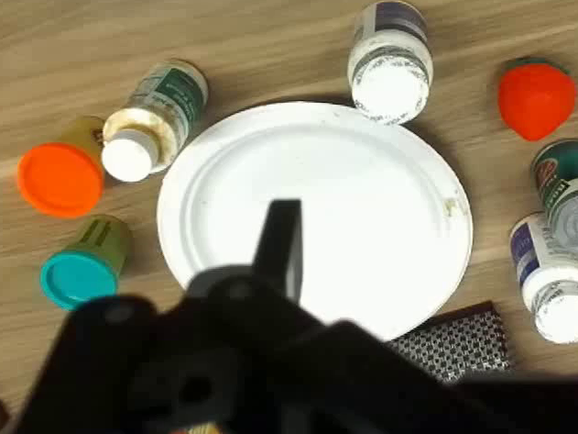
Query: To reach the white plate located at [307, 151], which way would the teal-lidded container located at [83, 268] need to slide across the image, right or left?
Result: right
Query: is the white plate located at [307, 151] down or up from the teal-lidded container located at [83, 268] in the frame
Result: up
Query: Does the white bottle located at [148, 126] measure less than 0.03 meters in width? Yes or no?
Result: no
Query: The white plate located at [307, 151] is the destination. Which way should the white bottle be pushed: left or right?
Result: right
